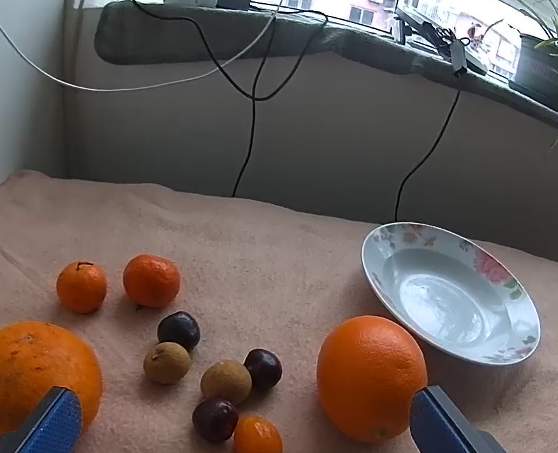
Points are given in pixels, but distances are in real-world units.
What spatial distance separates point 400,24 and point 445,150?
44.4cm

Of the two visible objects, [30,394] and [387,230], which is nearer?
[30,394]

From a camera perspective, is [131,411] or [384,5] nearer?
[131,411]

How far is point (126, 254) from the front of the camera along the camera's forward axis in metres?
0.302

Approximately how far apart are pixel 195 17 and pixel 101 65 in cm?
14.1

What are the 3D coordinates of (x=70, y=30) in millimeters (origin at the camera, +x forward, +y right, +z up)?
(428, -270, 275)

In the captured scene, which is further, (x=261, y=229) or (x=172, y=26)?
(x=172, y=26)

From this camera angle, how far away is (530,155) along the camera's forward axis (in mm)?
540

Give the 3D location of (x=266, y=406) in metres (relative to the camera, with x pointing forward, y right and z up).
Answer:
(0.212, -0.006, -0.105)

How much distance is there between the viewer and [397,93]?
1.609 feet

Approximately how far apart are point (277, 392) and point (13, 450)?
17.8 centimetres

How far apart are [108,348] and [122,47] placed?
393mm

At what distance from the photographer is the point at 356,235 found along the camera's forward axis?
0.399 m

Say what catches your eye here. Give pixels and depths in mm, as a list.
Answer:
- floral white plate [505,298]: 325 mm
- large orange [371,378]: 182 mm
- kumquat [256,441]: 173 mm

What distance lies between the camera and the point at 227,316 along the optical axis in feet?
0.883

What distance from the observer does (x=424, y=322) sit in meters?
0.300

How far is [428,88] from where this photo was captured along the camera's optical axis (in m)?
0.488

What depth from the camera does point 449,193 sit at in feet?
1.859
